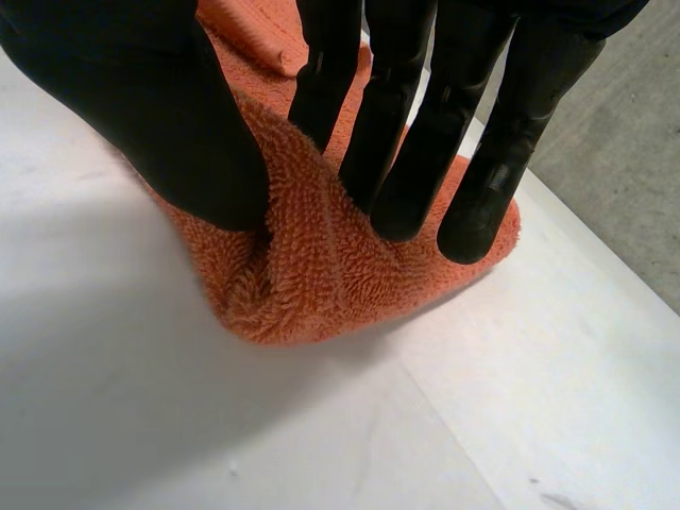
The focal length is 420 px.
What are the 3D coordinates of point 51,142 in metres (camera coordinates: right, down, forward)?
(-0.090, -0.034, 0.131)

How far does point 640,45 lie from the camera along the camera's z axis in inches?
20.78

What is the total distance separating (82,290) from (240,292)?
4.0cm

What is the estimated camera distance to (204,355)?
0.370 feet

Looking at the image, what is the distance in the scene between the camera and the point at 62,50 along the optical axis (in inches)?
2.24

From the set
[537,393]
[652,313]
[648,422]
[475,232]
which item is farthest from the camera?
[652,313]

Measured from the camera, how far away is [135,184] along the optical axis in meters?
0.138

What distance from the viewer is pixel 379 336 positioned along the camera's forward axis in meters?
0.159

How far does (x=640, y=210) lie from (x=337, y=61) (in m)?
0.573

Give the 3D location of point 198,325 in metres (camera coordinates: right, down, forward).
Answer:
(-0.039, 0.021, 0.118)

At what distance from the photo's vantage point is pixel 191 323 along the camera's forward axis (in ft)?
0.384

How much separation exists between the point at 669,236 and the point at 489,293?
45.0 centimetres

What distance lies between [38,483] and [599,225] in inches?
25.90

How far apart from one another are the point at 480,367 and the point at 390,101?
120 mm

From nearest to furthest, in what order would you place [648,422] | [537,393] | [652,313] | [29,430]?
[29,430] < [537,393] < [648,422] < [652,313]

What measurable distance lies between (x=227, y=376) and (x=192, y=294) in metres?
0.027

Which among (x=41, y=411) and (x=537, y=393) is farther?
(x=537, y=393)

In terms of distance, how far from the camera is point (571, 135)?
23.16 inches

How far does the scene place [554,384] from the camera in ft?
0.688

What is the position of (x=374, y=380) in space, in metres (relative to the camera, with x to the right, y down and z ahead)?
(0.013, 0.044, 0.142)

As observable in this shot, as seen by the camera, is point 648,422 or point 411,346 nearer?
point 411,346

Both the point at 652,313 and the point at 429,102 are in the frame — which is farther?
the point at 652,313

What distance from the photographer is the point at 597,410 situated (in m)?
0.217
